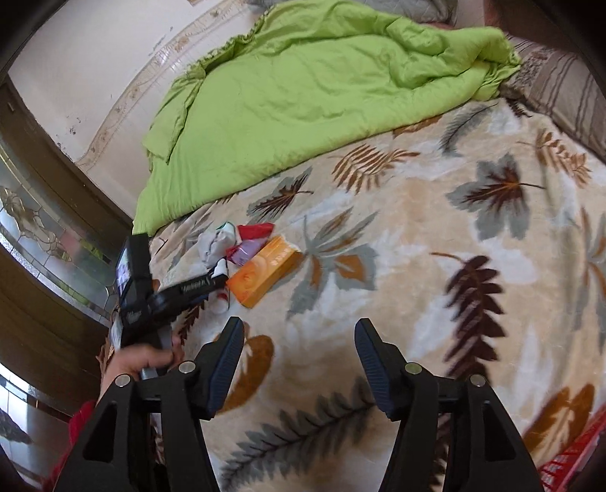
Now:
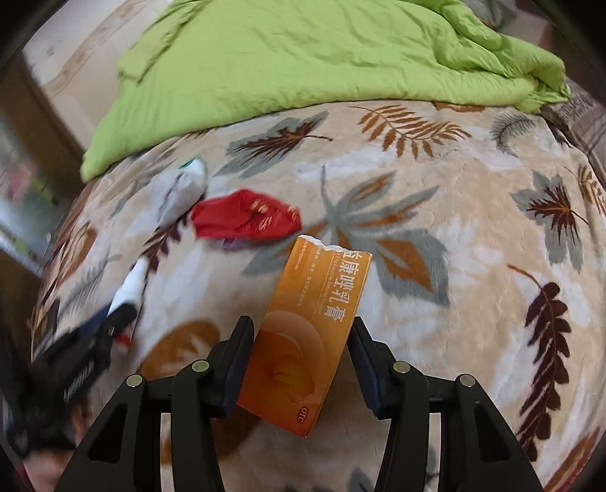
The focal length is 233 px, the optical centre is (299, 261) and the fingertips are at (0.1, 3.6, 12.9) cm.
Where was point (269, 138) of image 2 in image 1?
[273, 198]
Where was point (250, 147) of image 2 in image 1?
[262, 207]
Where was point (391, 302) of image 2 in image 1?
[341, 293]
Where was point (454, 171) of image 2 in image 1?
[389, 195]
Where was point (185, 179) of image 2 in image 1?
[221, 235]
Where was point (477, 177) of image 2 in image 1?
[406, 194]
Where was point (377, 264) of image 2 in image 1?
[335, 272]
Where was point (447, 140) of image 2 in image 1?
[388, 169]
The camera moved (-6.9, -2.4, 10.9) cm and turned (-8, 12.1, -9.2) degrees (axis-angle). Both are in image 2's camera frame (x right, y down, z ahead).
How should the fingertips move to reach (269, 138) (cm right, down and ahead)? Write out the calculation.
Same point in image 1: (273, 198)
Lens distortion: too large to triangulate
Depth by eye ≈ 28.2 cm
Right of the camera ≈ -4.1 cm
Down from the camera ≈ -16.7 cm
Offset = (right, down, depth) − fingertips = (-4.1, -16.7, 28.2) − (0.1, 3.6, 12.9) = (-4.2, -20.3, 15.3) cm
Would the fingertips close on that exact spot? no
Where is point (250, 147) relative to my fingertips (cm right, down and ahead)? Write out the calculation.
Same point in image 1: (262, 207)
Lens distortion: too large to triangulate
Depth by eye ≈ 28.0 cm
Right of the camera ≈ -6.5 cm
Down from the camera ≈ -15.3 cm
Offset = (right, down, depth) − fingertips = (-6.5, -15.3, 28.0) − (0.1, 3.6, 12.9) = (-6.6, -18.9, 15.1) cm
Would the fingertips close on that exact spot? no
